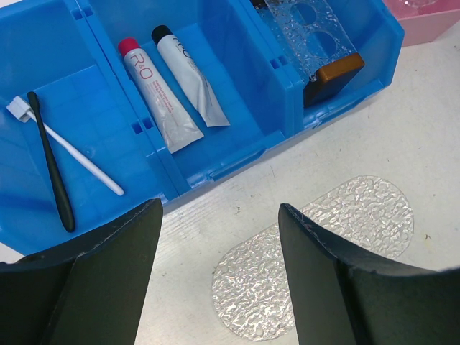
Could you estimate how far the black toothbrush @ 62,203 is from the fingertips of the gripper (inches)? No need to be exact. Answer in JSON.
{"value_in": 10}
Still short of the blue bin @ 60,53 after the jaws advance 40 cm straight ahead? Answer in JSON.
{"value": false}
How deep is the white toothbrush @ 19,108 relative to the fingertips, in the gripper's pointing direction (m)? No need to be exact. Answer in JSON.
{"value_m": 0.19}
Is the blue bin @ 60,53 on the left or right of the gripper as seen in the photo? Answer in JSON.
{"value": "left"}
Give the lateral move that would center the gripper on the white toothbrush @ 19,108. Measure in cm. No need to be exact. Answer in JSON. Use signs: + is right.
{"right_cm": -25}
